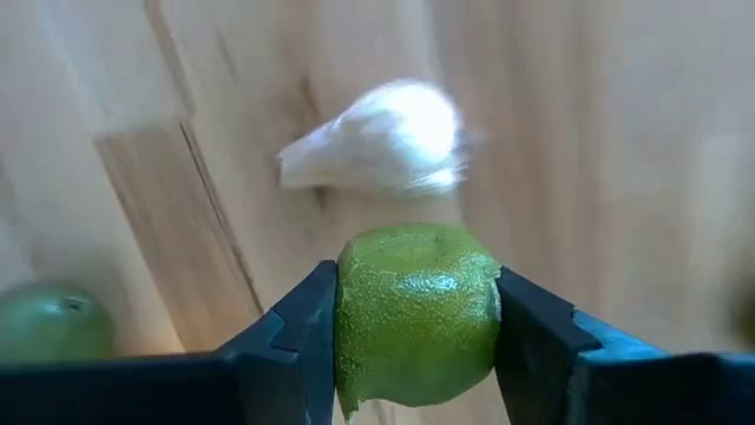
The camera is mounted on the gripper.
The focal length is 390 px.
- In this photo, which way must the knobbly off-white garlic travel vertically to reach the green lime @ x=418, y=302: up or down?
- down
- I'm curious, is the knobbly off-white garlic narrower than 60 millimetres? (Y/N)
- Y
